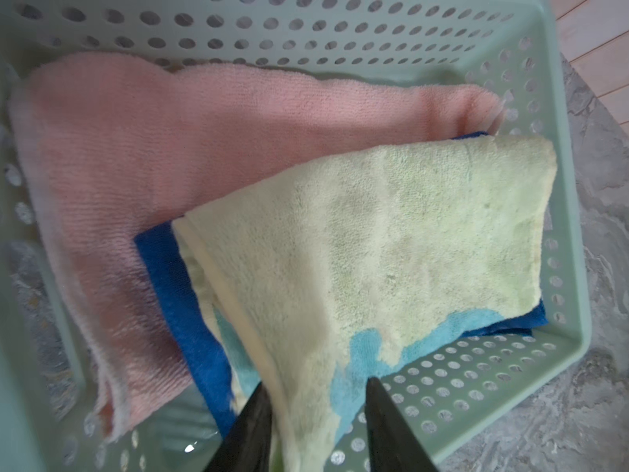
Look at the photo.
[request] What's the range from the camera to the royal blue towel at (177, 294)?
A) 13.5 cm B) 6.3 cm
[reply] A
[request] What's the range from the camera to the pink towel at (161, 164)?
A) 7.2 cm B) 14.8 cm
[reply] B
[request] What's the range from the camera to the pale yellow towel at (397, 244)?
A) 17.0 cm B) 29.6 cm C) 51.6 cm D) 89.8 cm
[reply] A
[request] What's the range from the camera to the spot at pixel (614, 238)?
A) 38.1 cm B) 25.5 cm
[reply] A
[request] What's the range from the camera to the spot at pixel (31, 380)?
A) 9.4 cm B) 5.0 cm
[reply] A
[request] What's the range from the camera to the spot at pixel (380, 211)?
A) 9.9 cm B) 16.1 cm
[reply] B
